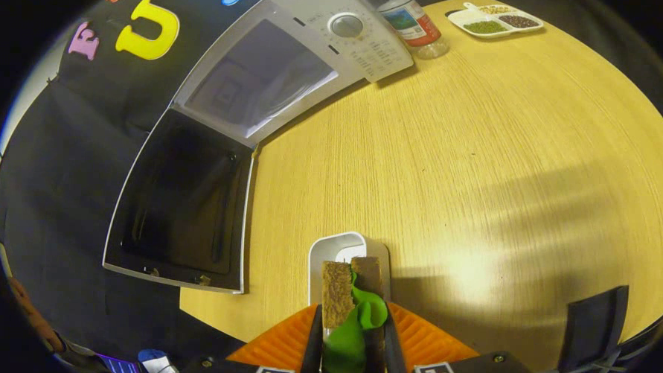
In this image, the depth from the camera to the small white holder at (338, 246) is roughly 10.0 inches.
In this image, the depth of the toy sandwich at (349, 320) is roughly 4.0 inches.
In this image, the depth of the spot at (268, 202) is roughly 17.4 inches.
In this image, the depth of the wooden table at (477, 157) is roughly 8.1 inches.
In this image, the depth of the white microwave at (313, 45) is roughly 12.0 inches.
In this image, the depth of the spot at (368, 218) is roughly 10.7 inches.
